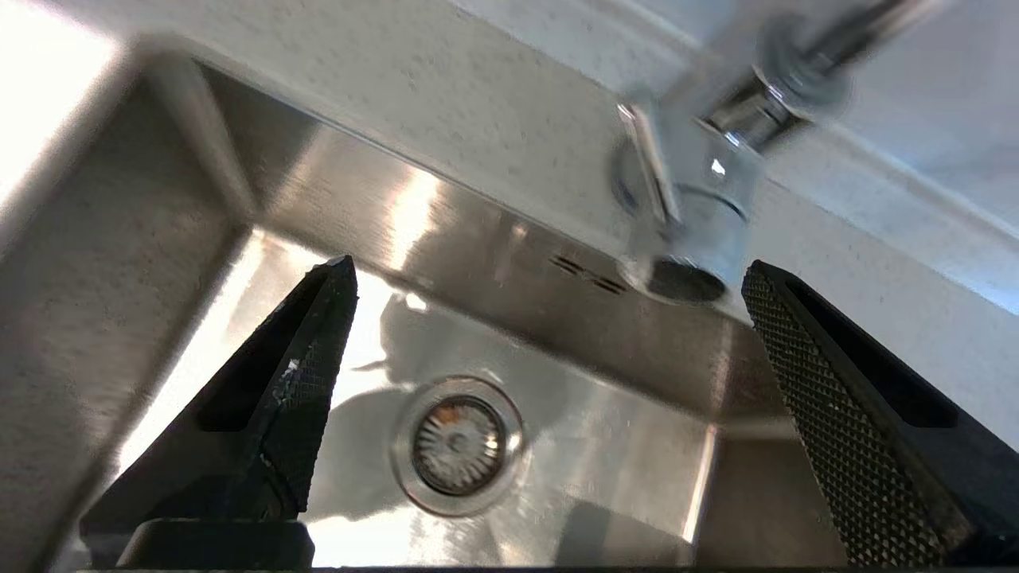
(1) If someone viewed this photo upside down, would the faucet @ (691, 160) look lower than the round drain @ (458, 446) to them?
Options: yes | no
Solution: yes
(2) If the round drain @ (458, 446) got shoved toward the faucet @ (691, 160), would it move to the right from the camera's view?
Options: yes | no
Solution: yes
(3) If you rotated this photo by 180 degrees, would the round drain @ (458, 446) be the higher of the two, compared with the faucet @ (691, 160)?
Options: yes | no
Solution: yes
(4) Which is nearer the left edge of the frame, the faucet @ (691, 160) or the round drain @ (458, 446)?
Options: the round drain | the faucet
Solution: the round drain
